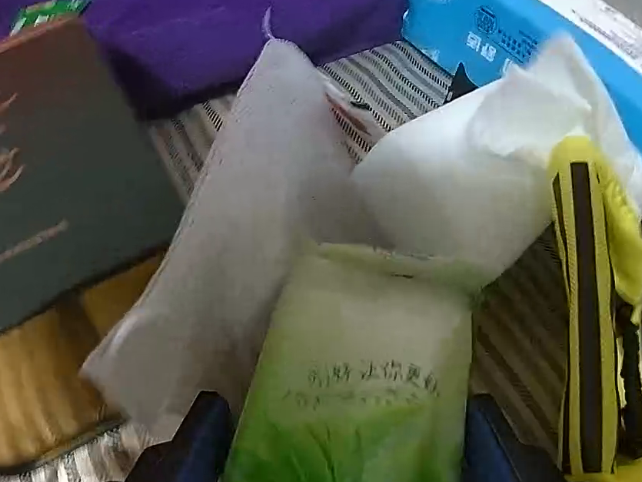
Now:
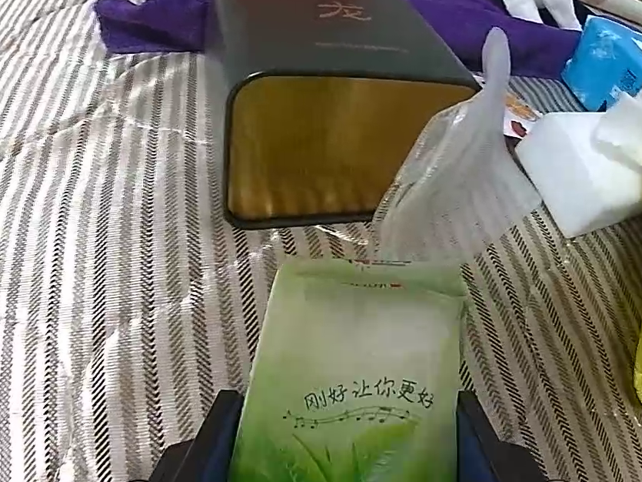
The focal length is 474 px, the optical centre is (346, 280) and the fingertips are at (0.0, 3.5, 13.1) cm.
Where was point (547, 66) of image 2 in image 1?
[382, 29]
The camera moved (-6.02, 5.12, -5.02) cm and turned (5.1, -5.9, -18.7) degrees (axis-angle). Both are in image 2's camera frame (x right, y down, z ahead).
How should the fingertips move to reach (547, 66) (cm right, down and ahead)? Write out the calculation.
In image 1: (382, 29)
Lens distortion: too large to triangulate
Depth ~ 27.5 cm
Right of the camera ~ 13.6 cm
Down from the camera ~ -14.4 cm
From the fingertips = (right, down, depth) - fingertips = (13.6, -14.4, 27.5) - (0.0, 3.5, 13.1) = (13.6, -17.9, 14.4) cm
Between the fingers? no
